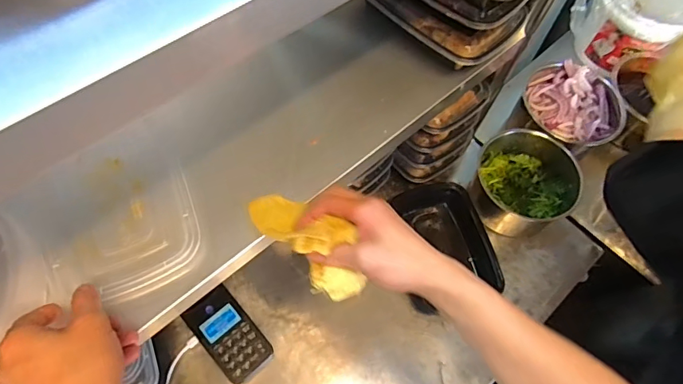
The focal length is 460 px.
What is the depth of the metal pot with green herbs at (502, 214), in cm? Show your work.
Endpoints: (471, 186), (583, 186)
Physical size: about 18.7 cm
Apparent size = 583 - 471 = 112 px
Distance from the camera = focal length * physical size / apparent size = 460 * 18.7 / 112 = 76.8 cm
